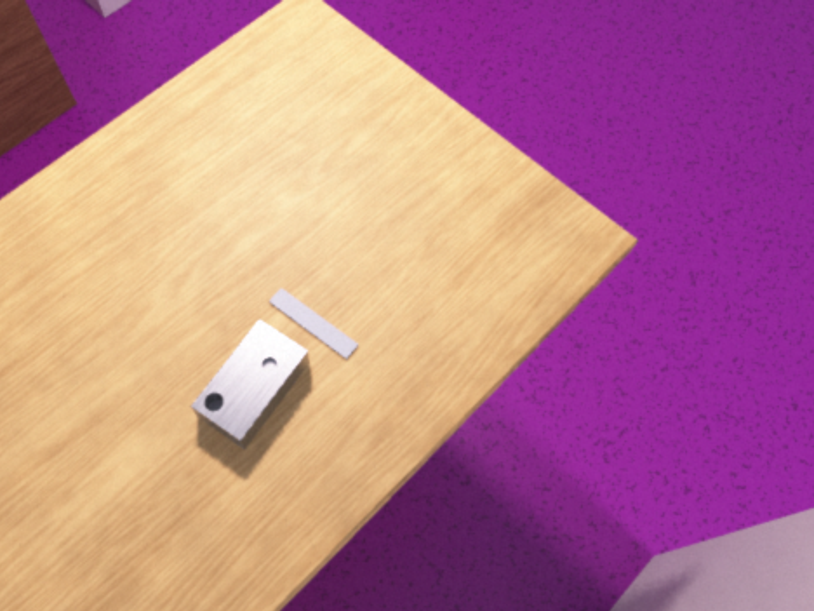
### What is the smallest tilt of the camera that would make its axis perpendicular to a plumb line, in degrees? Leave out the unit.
65

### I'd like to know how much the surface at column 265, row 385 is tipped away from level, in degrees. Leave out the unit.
1

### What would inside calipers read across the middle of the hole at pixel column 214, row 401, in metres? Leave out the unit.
0.018

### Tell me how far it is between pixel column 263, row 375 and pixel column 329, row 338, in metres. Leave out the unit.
0.084

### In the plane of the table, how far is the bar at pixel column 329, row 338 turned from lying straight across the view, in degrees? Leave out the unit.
36

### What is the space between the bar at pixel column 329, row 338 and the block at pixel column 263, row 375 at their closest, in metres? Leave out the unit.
0.025

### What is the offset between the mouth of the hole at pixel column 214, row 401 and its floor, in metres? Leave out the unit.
0.021

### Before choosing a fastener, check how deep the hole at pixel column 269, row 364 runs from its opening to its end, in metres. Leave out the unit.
0.006

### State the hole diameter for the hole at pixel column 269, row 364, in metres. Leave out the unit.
0.015

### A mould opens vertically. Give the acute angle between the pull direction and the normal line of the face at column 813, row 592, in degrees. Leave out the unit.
90

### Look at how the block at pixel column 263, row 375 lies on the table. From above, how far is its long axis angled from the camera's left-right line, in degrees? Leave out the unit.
58

